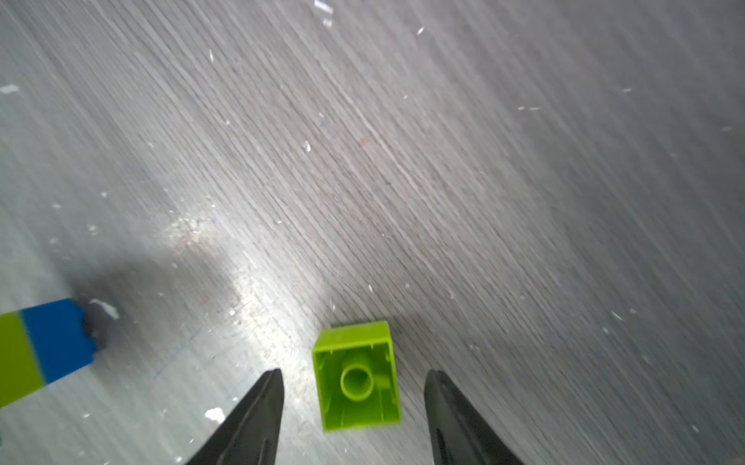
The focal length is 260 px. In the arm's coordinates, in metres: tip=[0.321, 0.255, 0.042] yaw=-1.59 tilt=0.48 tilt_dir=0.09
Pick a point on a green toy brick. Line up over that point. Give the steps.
Green toy brick: at (353, 351)
Where the gripper would land: (362, 369)
Error right in the image ≈ -0.004 m
Error up in the image ≈ 0.005 m
Image right, in the arm's axes = (cos(yaw), sin(yaw)) = (cos(-1.59), sin(-1.59)) = (-0.019, -1.000)
Image up, in the arm's axes = (-sin(yaw), cos(yaw)) = (1.000, -0.019)
Move = error right * image right + error up * image up = -0.004 * (-0.019, -1.000) + 0.005 * (1.000, -0.019) = (0.005, 0.004) m
Goal = tip + move = (0.321, 0.255) + (0.005, 0.004) = (0.326, 0.259) m
Length of the move = sqrt(0.005^2 + 0.004^2) = 0.006 m
Lined up before moving (within 0.02 m)? 0.006 < 0.02, so yes
